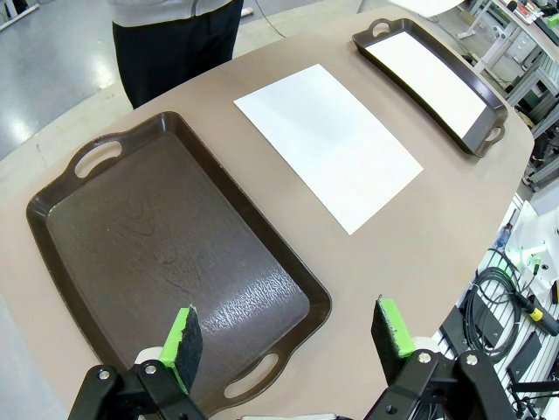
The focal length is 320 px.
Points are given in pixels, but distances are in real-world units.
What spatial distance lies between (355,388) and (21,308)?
19.49 inches

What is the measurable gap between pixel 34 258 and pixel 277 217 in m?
0.38

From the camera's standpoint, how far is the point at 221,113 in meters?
0.51

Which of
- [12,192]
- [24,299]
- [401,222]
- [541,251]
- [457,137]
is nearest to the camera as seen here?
[24,299]

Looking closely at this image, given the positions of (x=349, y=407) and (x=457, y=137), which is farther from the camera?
(x=457, y=137)

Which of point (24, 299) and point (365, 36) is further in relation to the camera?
point (365, 36)

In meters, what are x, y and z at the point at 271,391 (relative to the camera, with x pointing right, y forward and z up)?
(-0.008, 0.363, -0.234)

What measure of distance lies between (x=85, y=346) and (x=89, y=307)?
56mm

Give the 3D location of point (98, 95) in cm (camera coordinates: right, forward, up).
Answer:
(-104.3, 154.3, 67.0)

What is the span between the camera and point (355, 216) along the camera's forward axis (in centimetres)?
47.9

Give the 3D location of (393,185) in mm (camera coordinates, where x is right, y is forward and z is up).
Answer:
(199, 516, 45)

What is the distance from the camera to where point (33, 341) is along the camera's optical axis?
0.32 m

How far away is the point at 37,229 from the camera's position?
1.193 feet

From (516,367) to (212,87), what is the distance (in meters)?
0.95

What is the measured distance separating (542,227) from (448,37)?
280.9 centimetres

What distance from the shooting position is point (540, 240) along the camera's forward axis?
2.032 ft

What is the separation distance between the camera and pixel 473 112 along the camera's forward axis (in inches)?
25.15

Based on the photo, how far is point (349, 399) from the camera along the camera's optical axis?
0.37 m

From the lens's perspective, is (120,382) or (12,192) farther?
(12,192)

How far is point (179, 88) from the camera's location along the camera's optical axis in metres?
0.52

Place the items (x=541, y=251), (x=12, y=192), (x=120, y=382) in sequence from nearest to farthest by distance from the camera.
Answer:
(x=120, y=382) < (x=541, y=251) < (x=12, y=192)

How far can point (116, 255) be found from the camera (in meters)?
0.39

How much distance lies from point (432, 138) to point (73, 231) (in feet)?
2.18
